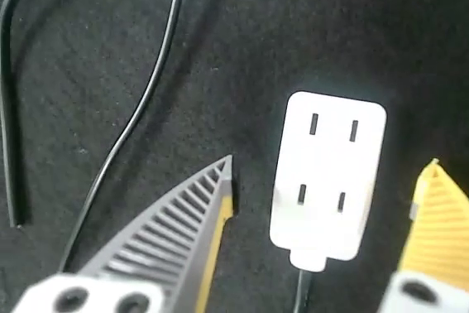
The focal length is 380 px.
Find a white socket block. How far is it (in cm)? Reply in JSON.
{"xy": [327, 176], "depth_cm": 11.5}
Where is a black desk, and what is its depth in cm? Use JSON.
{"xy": [430, 15], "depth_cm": 12.4}
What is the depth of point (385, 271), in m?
0.132
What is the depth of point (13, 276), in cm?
16.0
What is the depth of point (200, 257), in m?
0.090
